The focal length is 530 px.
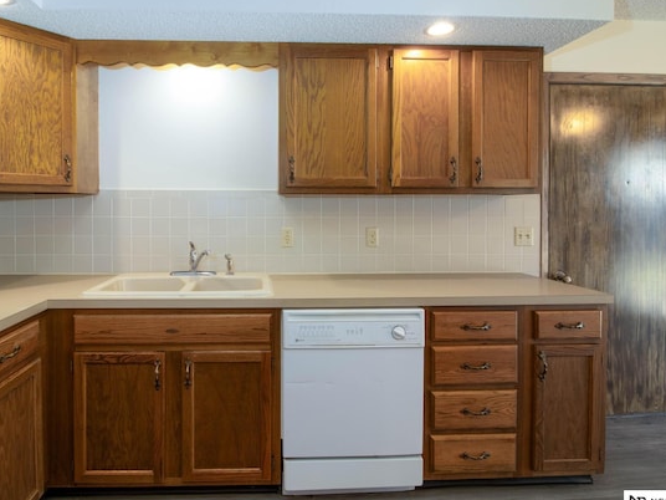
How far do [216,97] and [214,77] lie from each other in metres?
0.10

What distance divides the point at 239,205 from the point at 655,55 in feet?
8.15

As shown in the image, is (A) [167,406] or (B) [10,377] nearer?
(B) [10,377]

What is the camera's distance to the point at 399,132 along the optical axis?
2.48 m

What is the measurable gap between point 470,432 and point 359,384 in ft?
1.71

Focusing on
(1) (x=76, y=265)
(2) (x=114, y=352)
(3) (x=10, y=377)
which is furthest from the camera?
(1) (x=76, y=265)

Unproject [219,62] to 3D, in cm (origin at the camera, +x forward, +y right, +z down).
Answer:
(245, -53, -87)

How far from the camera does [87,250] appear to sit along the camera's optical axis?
2705mm

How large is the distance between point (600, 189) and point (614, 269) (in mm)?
458

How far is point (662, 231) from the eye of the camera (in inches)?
121

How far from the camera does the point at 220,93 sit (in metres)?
2.75

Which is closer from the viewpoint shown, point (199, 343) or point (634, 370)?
point (199, 343)

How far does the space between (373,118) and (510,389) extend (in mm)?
1338

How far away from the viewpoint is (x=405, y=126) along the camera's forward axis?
249 cm

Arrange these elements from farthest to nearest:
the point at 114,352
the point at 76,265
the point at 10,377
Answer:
the point at 76,265 → the point at 114,352 → the point at 10,377

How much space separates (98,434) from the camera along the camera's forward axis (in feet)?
6.88

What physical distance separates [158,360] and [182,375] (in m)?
0.11

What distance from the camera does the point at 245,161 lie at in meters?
2.79

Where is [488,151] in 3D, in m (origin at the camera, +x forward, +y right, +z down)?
(2.53, 0.74, -0.47)

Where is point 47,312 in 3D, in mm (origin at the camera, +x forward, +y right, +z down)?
(2047, -1122, 247)

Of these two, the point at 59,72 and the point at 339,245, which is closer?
the point at 59,72

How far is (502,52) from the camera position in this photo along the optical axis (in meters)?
2.53

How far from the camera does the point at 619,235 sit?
120 inches
